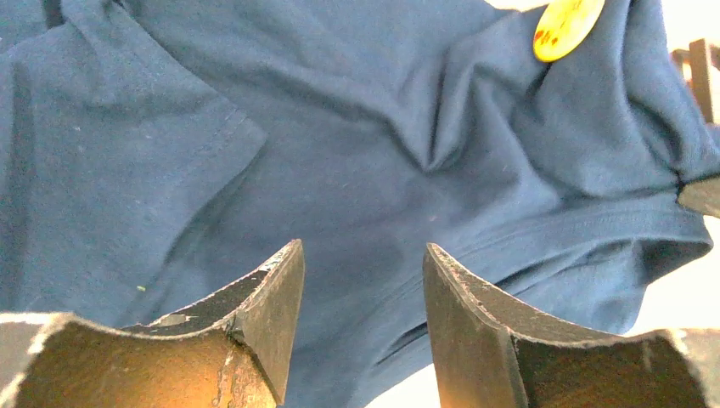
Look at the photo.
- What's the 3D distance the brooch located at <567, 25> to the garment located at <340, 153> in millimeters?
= 146
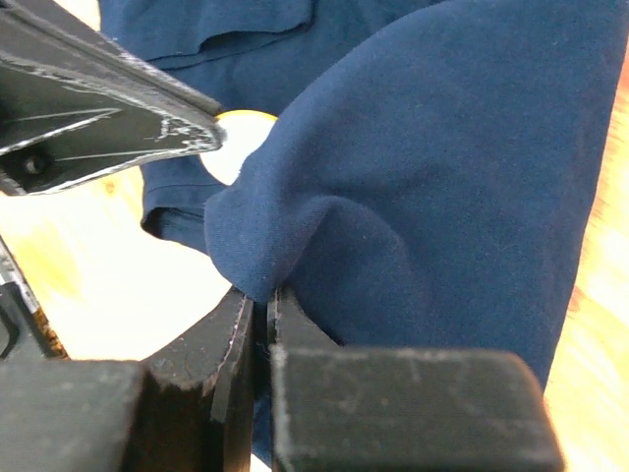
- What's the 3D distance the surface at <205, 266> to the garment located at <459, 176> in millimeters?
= 175
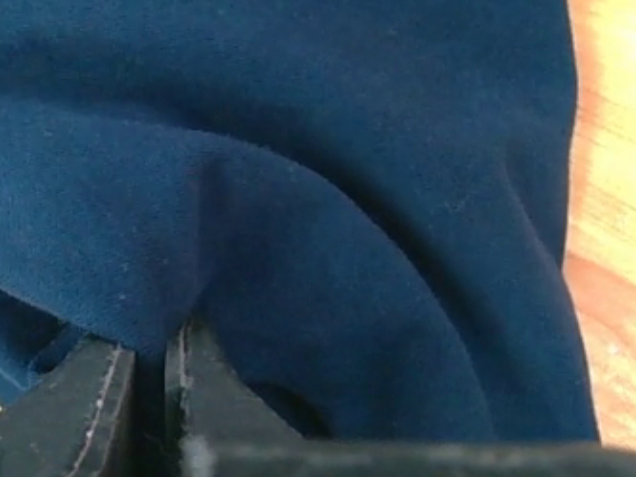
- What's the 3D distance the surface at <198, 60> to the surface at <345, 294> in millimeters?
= 49
